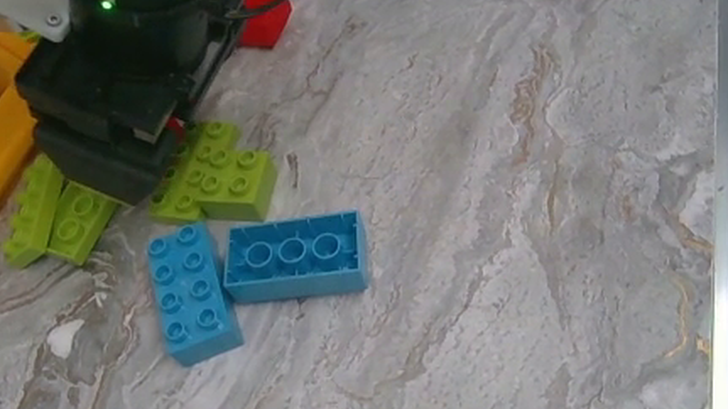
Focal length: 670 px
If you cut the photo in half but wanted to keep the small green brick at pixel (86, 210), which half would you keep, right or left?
left
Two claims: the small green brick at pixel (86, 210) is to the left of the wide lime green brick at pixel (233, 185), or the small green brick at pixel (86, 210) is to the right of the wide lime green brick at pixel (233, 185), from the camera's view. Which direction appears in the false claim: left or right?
right
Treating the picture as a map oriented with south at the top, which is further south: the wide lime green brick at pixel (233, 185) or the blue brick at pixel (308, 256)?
the wide lime green brick
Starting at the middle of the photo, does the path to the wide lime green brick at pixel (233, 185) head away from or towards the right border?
away from
